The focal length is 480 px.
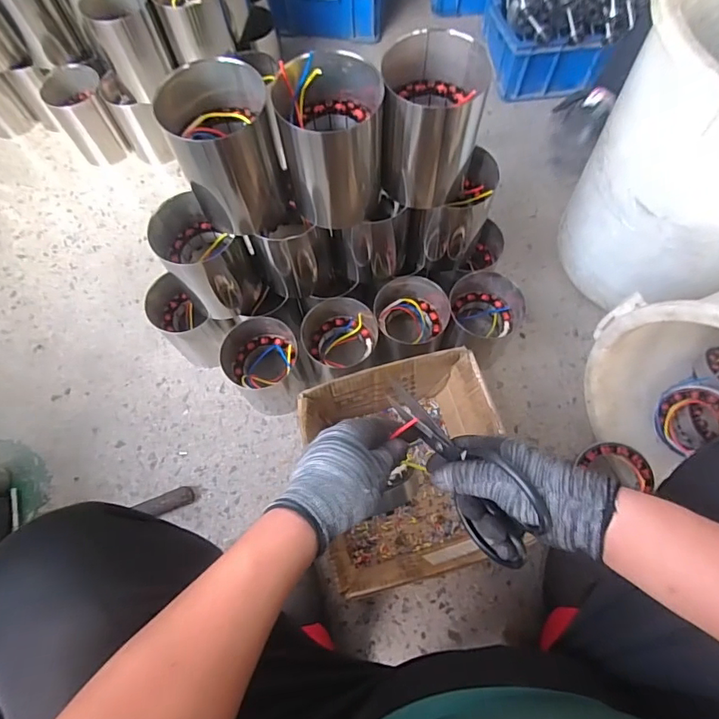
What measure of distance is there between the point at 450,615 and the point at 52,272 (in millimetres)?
995

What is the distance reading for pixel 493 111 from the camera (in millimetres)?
1128

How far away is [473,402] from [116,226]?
2.713 ft

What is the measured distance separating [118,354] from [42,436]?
0.193 meters

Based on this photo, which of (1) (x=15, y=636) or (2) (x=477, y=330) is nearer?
(1) (x=15, y=636)

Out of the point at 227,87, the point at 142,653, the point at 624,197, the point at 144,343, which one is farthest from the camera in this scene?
the point at 144,343

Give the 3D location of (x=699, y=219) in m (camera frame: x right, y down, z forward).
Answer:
(0.455, -0.187, 0.639)

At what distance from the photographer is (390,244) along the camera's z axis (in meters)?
0.735

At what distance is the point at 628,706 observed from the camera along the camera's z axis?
38.8cm

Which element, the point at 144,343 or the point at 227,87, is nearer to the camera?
the point at 227,87

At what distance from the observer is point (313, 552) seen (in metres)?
0.369

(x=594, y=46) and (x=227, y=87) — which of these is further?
(x=594, y=46)

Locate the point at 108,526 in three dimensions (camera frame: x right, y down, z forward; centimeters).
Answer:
(-21.3, 14.2, 40.5)

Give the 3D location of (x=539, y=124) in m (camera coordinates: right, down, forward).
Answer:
(0.411, -0.534, 1.087)

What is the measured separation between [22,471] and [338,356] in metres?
0.586

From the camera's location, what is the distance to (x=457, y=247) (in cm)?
77.2

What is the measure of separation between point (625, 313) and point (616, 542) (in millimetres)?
425

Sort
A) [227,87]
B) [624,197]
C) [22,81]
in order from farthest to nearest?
[22,81], [624,197], [227,87]

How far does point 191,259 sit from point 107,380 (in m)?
0.332

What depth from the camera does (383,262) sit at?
2.529 ft

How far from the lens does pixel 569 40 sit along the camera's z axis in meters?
1.015

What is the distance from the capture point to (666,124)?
588 mm

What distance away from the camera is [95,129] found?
41.31 inches
